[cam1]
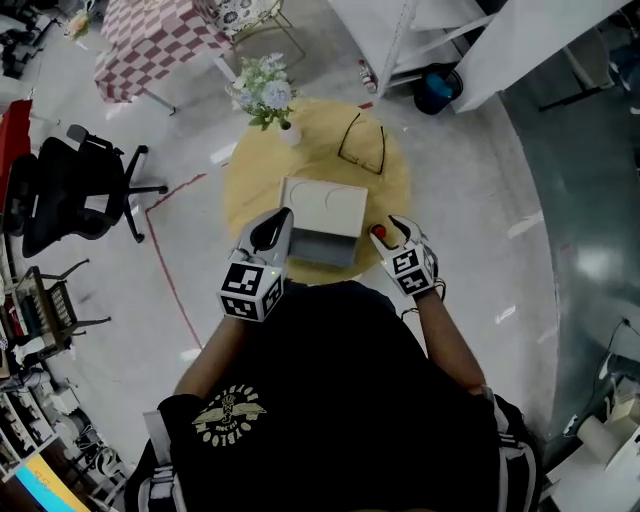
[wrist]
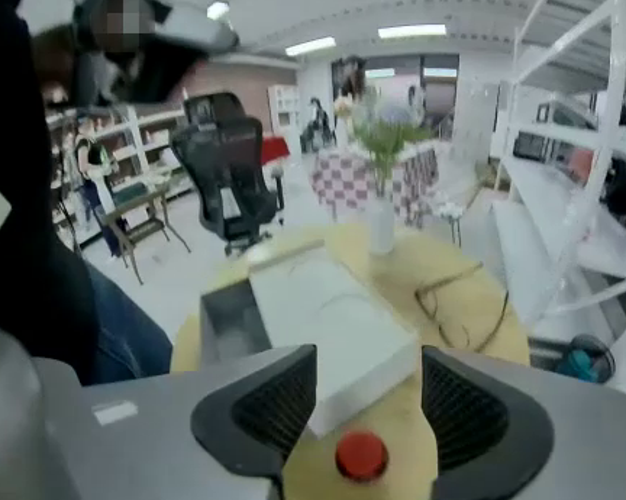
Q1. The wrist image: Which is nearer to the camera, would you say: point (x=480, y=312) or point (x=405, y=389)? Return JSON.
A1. {"value": "point (x=405, y=389)"}

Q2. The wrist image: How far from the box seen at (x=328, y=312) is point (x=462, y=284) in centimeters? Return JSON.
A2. {"value_cm": 26.2}

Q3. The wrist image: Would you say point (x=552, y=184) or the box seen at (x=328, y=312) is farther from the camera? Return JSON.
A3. {"value": "point (x=552, y=184)"}

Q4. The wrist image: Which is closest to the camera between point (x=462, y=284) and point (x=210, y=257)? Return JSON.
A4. {"value": "point (x=462, y=284)"}

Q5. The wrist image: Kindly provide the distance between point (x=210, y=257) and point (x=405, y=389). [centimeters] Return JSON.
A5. {"value_cm": 207.2}

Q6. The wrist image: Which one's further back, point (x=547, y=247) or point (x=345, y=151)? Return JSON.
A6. {"value": "point (x=345, y=151)"}

